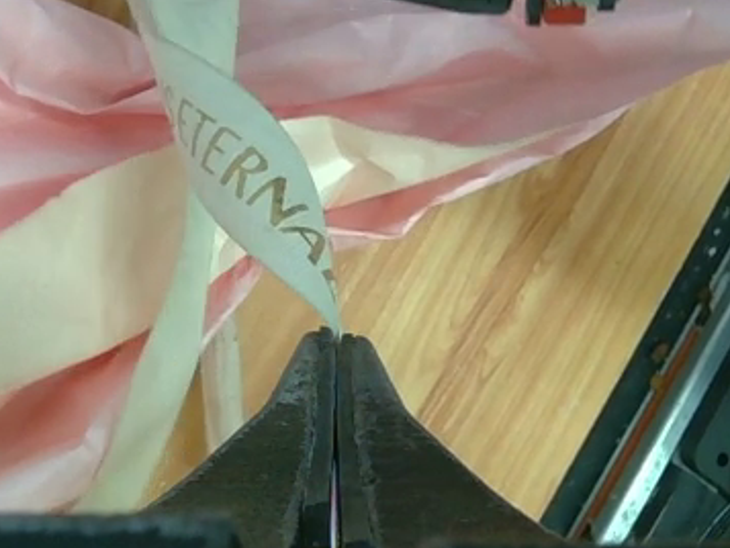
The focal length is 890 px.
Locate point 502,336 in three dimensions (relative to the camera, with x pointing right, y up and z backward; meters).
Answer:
(0.054, -0.024, -0.350)

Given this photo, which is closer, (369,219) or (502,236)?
(369,219)

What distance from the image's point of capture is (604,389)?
36.6 centimetres

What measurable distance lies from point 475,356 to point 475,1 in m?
0.193

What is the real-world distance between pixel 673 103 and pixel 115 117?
0.238 m

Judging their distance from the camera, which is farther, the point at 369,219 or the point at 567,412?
the point at 567,412

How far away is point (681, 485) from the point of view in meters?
0.382

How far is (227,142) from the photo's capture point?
0.158 metres

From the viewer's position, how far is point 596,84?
26.9 centimetres

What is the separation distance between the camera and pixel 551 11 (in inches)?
6.28

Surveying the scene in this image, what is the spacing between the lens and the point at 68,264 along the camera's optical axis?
0.711 feet

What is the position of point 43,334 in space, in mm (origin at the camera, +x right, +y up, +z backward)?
(-80, -15, -217)

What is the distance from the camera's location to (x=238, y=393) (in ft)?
0.980

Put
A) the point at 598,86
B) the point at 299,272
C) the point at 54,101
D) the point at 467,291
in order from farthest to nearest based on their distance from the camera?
1. the point at 467,291
2. the point at 598,86
3. the point at 54,101
4. the point at 299,272

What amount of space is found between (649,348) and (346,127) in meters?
0.200

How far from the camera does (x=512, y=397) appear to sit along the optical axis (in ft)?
1.155

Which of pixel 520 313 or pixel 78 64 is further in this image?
pixel 520 313

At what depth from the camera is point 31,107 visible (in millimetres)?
242

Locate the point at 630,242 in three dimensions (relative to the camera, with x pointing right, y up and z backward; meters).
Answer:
(0.110, 0.013, -0.368)

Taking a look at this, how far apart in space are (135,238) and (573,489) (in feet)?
0.754

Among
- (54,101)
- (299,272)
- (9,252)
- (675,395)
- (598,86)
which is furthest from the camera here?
(675,395)

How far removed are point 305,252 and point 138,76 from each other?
13.0 cm

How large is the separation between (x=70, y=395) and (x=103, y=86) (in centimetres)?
8.7
